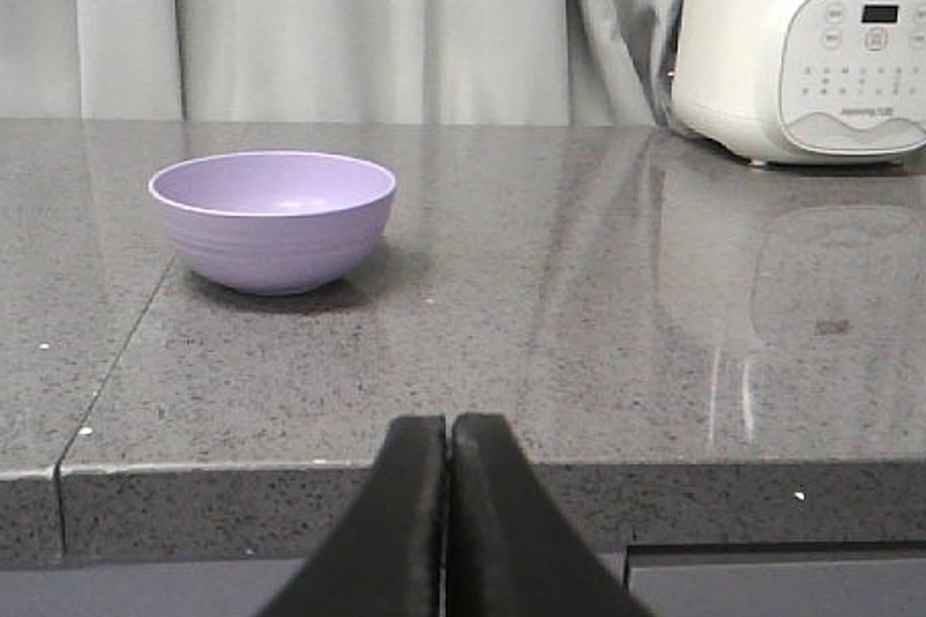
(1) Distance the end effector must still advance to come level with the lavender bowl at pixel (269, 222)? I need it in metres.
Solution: 0.37 metres or so.
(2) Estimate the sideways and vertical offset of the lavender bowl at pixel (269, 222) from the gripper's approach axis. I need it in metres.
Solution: You'd move 0.09 metres to the left and 0.10 metres down.
